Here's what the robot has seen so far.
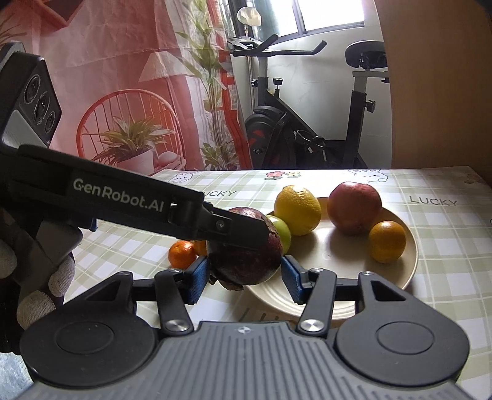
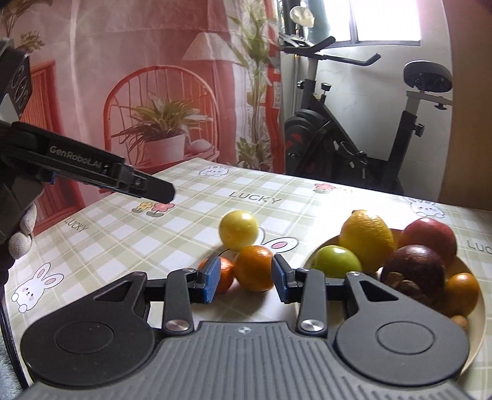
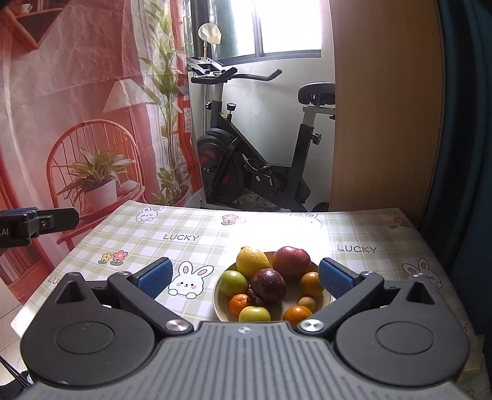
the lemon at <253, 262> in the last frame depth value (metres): 0.37
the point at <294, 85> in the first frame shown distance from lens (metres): 1.31
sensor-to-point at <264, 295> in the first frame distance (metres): 0.19
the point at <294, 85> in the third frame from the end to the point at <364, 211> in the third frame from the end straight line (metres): 1.33
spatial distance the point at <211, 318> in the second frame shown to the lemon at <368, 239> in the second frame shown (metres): 0.16
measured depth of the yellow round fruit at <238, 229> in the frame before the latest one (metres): 0.25
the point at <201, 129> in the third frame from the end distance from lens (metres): 0.98
